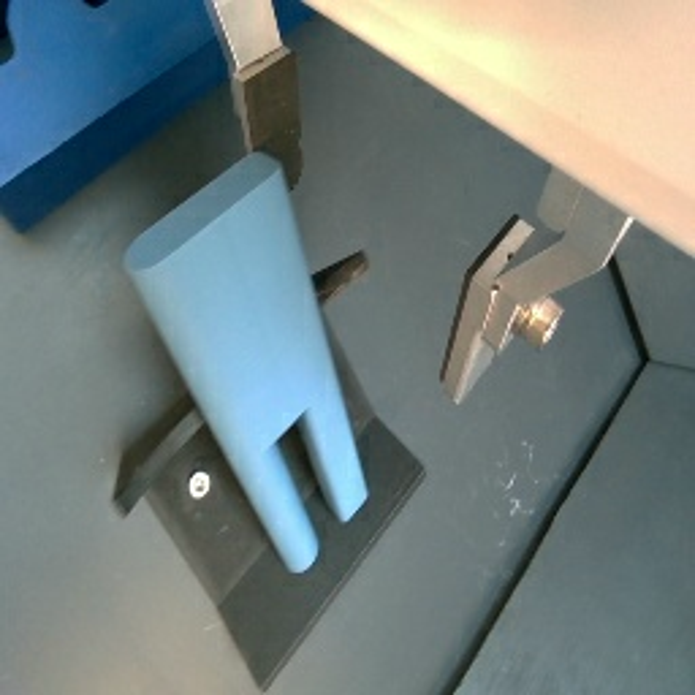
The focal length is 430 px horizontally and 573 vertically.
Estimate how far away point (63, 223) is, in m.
0.199
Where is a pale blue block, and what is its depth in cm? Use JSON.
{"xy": [223, 278], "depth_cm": 13.3}
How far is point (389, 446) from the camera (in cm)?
25.0
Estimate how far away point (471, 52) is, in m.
0.076
